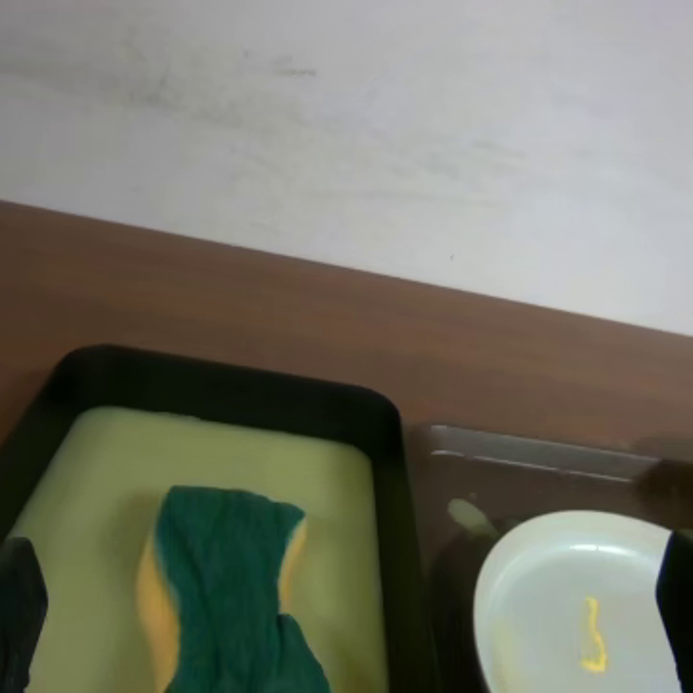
### Which side of the gripper jaws is the small tray at (497, 480) on in the image, right or left?
right

### Tell me if the gripper is on the right or left side of the sponge at (220, 557) as shown in the photo.
right

### In camera depth, does carrying the small tray at (497, 480) to the sponge at (220, 557) take it farther from the lens or closer to the lens?
closer

